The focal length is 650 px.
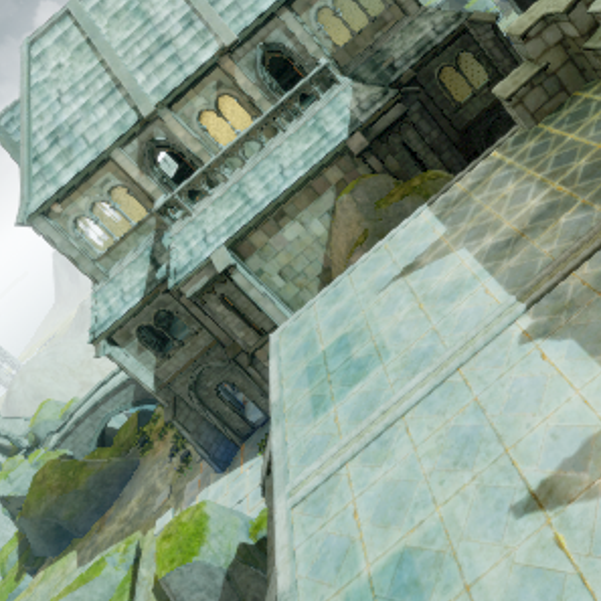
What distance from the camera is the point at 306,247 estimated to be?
86.4ft

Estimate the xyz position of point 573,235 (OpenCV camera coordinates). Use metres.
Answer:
(3.90, -0.93, 8.86)

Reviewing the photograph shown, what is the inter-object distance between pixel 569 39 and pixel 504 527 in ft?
30.3

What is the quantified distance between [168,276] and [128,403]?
31345 mm

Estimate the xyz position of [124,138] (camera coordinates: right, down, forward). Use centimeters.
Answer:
(-728, -688, 2712)

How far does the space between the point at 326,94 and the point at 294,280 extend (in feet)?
25.1

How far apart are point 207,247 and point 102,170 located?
6136 millimetres

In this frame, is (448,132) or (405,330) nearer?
(405,330)

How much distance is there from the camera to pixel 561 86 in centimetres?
1196

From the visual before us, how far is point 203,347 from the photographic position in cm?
3013

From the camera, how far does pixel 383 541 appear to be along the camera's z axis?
771 cm

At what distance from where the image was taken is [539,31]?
1150 cm

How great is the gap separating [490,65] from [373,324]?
62.6 feet

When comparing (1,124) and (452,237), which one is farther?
(1,124)

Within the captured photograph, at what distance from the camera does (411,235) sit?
12846mm

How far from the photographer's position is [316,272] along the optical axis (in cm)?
2678

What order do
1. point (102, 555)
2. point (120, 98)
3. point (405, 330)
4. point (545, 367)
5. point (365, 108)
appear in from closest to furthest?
point (545, 367), point (405, 330), point (365, 108), point (120, 98), point (102, 555)

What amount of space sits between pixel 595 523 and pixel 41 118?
2852cm

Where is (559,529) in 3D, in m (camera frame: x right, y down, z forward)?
(2.37, 2.02, 6.10)

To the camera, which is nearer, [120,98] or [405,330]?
[405,330]

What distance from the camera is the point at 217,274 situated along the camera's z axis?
26.4 meters

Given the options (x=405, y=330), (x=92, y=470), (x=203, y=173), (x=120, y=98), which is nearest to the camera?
(x=405, y=330)

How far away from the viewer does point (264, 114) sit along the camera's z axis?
24850 millimetres
